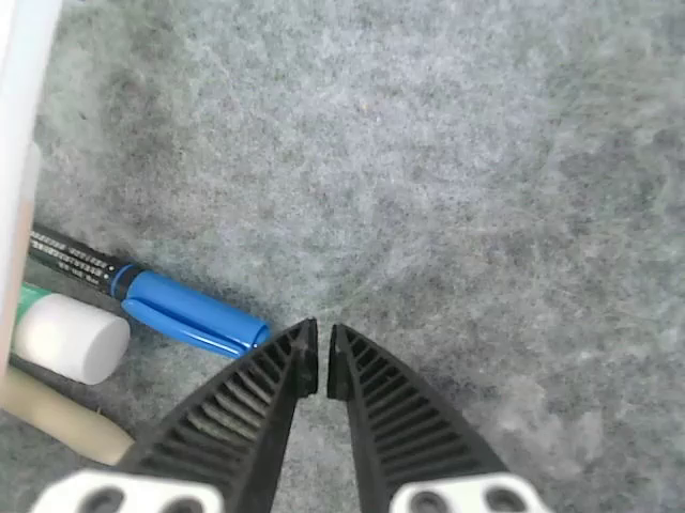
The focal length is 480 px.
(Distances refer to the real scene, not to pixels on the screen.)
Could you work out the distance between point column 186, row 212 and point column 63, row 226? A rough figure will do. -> ~4 cm
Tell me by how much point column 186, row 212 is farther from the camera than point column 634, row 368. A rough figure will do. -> ~2 cm
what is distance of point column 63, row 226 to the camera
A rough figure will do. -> ~16 cm
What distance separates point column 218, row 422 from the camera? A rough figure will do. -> ~9 cm
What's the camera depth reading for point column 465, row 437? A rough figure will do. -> ~9 cm
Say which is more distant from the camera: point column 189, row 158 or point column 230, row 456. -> point column 189, row 158
